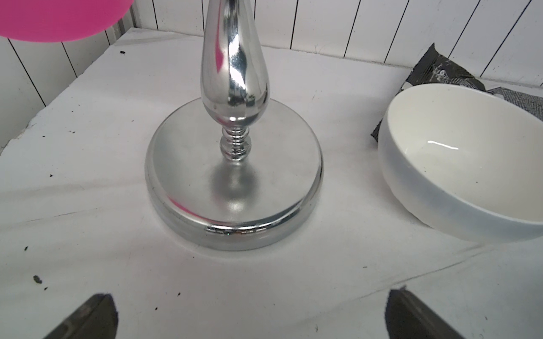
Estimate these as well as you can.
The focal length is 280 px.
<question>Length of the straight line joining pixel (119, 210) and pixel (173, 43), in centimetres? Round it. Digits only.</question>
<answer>25</answer>
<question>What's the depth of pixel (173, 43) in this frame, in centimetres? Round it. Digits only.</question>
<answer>37</answer>
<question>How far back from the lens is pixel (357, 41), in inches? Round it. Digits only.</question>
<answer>15</answer>
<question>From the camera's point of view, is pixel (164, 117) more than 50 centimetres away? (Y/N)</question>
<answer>N</answer>
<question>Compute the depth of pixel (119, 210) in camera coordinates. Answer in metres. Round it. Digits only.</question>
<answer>0.21</answer>
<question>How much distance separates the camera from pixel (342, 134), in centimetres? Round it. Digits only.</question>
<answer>29</answer>
